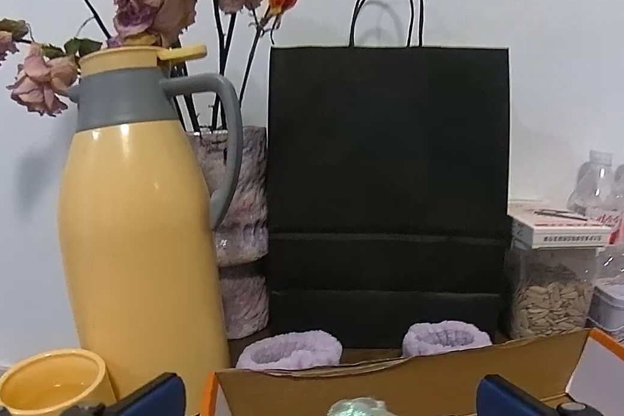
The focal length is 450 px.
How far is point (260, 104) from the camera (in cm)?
53.5
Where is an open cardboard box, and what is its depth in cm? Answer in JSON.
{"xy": [603, 368], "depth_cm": 33.2}
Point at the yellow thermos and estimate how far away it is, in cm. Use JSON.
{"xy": [139, 223], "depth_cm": 31.1}
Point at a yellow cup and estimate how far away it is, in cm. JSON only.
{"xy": [52, 383], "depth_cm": 30.8}
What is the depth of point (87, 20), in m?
0.502
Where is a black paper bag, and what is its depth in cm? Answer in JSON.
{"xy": [386, 199], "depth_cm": 45.7}
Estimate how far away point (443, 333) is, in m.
0.413
